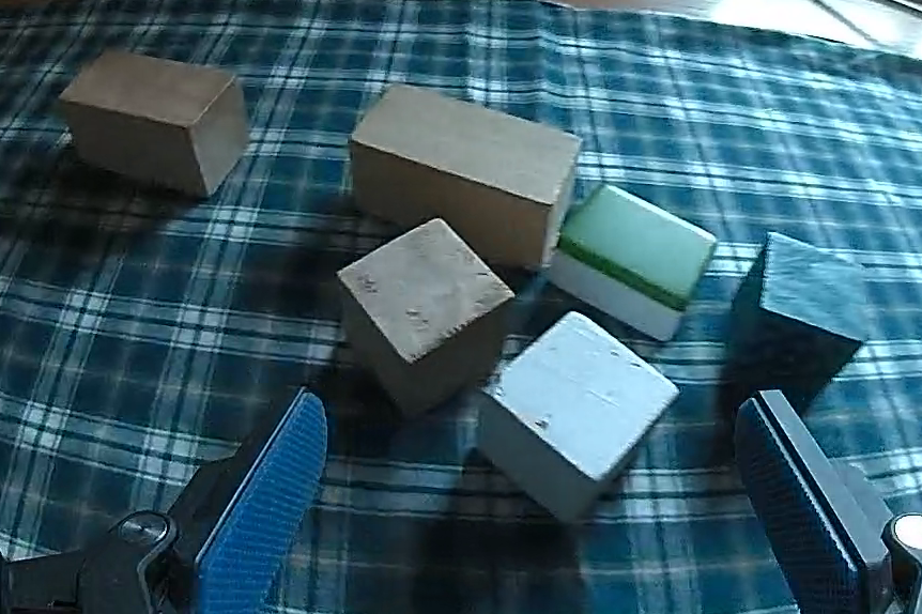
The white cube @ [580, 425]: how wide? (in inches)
1.2 in
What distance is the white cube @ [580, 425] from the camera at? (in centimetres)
12.4 cm
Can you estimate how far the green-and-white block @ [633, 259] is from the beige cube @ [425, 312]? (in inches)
2.3 in
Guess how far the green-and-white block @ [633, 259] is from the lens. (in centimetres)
17.0 cm
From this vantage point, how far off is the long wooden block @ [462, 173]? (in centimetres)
17.2 cm
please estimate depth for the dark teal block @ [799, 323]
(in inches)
5.9 in
